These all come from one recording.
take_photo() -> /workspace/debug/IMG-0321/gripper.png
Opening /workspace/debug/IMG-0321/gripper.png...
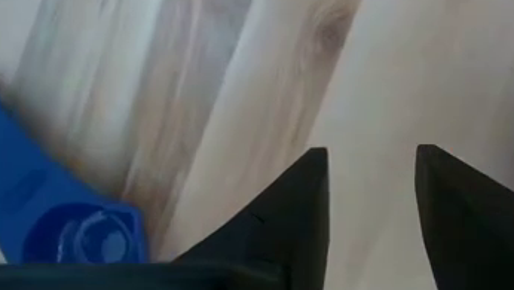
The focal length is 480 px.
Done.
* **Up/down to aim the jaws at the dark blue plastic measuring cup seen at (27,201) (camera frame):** Down
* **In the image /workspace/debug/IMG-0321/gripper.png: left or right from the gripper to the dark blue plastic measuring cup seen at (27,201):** Left
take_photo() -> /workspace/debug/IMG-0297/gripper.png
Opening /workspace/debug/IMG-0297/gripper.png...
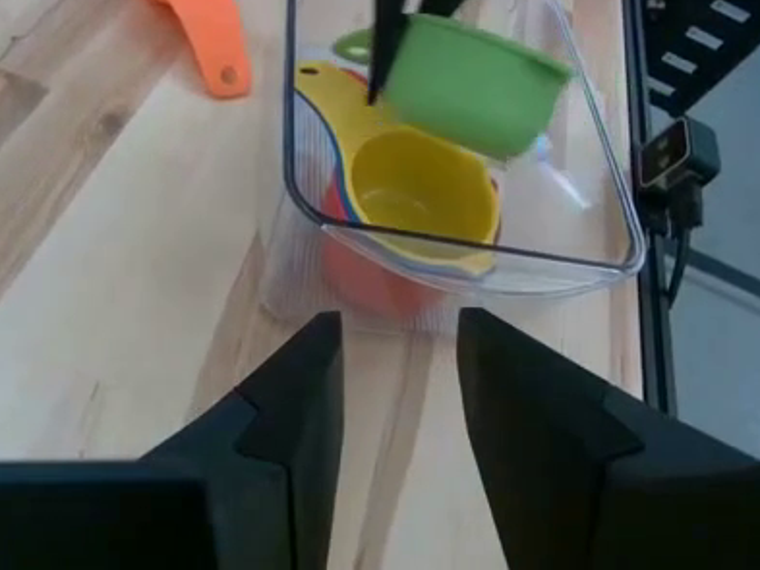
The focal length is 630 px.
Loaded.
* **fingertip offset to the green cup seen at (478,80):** Right 41 millimetres, up 27 millimetres, forward 147 millimetres
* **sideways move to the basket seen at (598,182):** Right 170 millimetres
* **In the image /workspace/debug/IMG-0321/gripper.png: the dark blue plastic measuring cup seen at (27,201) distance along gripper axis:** 68 millimetres
